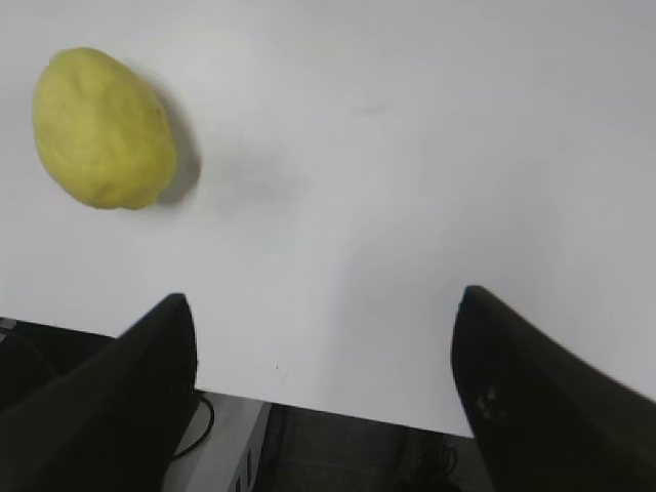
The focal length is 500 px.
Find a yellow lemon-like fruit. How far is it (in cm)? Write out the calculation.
Location: (99, 128)
Opposite edges: (65, 190), (142, 78)
Span in the image = √((142 − 65)² + (190 − 78)²) = 136 px
Real span ≈ 6.1 cm
Distance from the camera = focal length × real span ÷ span in the image = 500 × 6.1 ÷ 136 = 22.4 cm
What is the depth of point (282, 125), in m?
0.266
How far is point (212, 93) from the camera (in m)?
0.263
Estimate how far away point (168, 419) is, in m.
0.103
